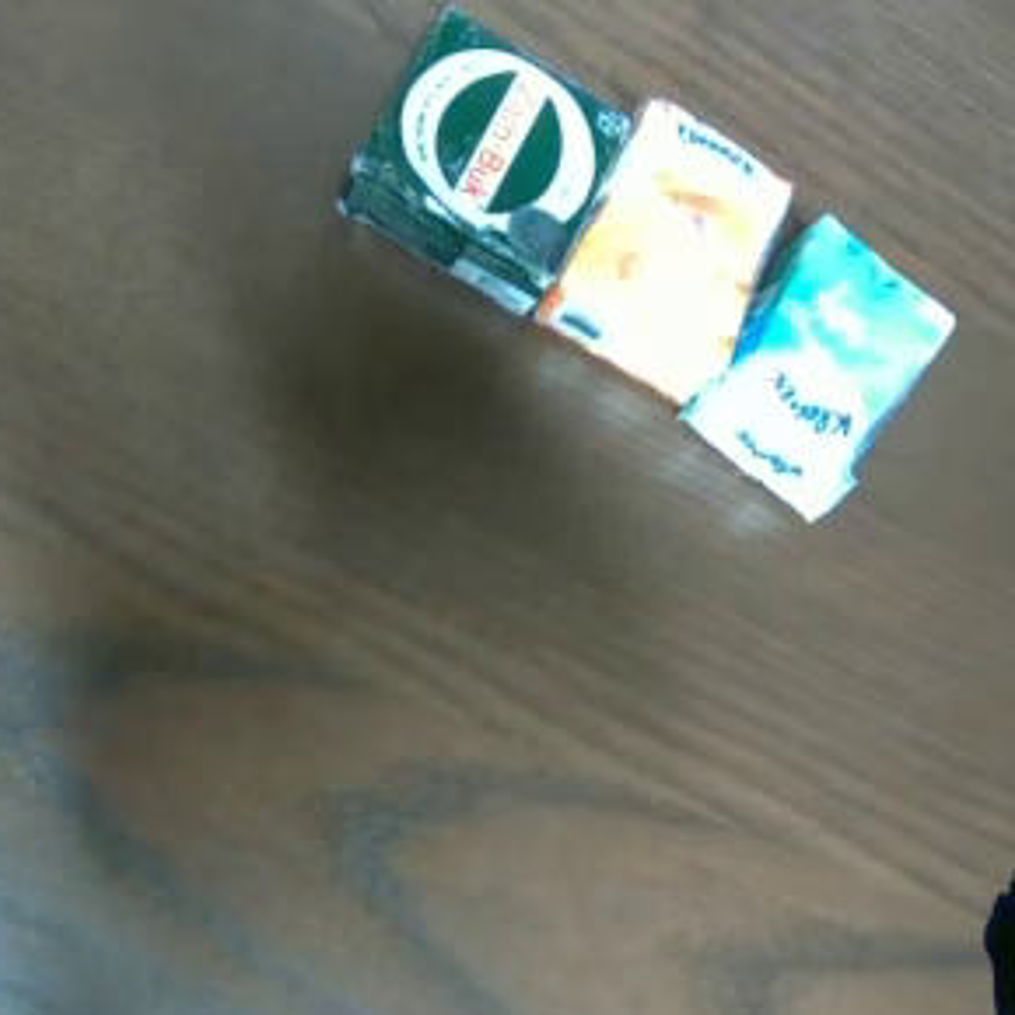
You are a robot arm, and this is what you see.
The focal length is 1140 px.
Width across the green packet seen at (484, 155), please.
A) 129 mm
B) 60 mm
B

